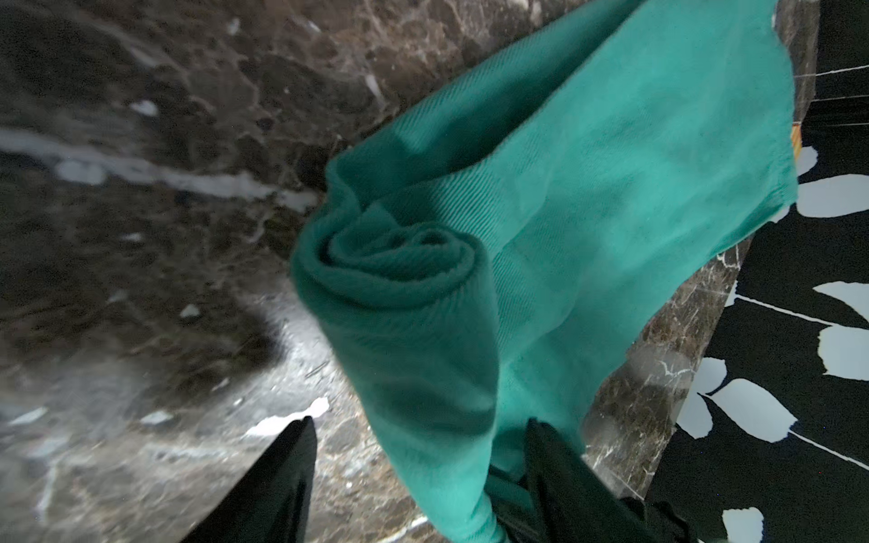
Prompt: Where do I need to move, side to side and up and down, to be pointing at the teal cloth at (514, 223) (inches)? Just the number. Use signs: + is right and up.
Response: +1.4, +1.8

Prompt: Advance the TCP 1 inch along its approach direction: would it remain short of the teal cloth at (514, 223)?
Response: Yes

